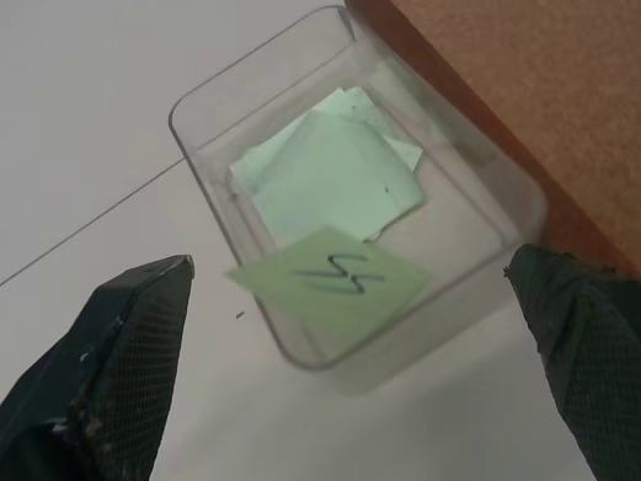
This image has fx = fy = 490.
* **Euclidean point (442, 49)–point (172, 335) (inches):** 8.6
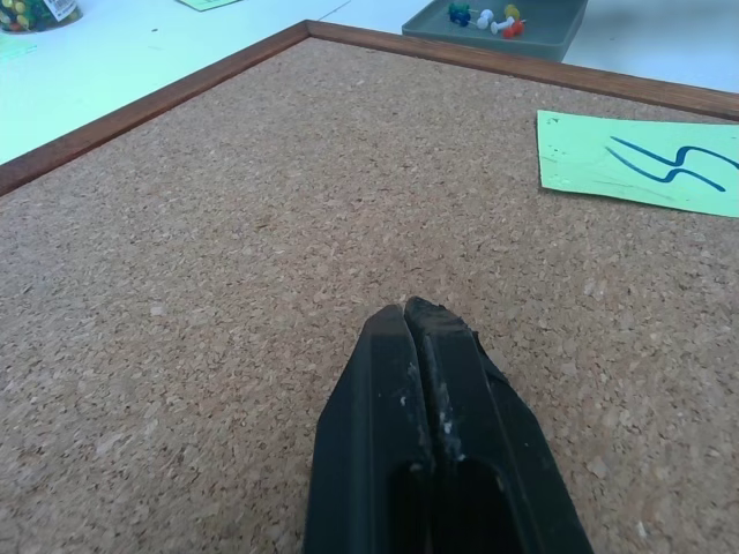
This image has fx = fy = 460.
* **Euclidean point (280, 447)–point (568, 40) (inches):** 9.7
